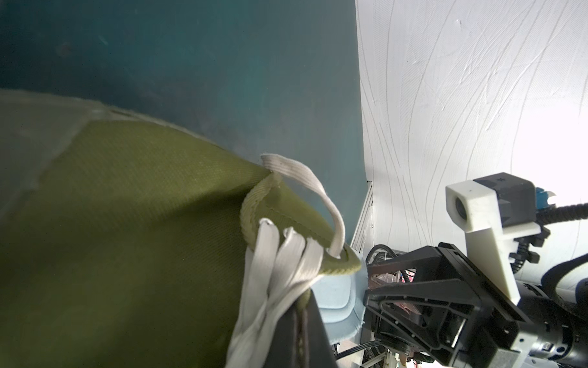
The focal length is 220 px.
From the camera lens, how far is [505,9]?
0.321 meters

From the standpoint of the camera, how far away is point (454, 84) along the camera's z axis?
401mm

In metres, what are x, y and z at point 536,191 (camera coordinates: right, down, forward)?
(0.186, 0.006, 0.164)

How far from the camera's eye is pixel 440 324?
0.570 ft

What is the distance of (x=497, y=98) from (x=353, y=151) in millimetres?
267

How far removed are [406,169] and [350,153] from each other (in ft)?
0.733

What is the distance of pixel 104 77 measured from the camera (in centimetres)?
9.1

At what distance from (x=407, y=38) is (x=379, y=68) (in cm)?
6.4

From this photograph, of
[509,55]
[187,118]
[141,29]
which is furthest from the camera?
[509,55]

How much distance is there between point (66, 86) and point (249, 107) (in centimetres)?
10.0

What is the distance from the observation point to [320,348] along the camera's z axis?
6.5 cm

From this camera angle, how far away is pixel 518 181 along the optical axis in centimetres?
15.9

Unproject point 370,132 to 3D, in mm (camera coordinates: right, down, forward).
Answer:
(189, -119, 533)

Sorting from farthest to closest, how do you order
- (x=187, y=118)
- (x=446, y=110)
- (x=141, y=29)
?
(x=446, y=110) → (x=187, y=118) → (x=141, y=29)

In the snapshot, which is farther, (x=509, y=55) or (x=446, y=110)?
(x=446, y=110)

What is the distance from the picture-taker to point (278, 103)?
7.77 inches

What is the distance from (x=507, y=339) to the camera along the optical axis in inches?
5.92

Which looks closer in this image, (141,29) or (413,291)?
(141,29)

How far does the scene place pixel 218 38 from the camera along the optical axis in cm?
13.5

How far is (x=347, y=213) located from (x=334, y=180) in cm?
11.7

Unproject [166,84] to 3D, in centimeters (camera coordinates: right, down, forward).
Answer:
(-6.5, -4.7, 11.2)

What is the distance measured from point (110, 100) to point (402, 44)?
465mm

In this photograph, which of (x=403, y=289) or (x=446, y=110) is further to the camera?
(x=446, y=110)
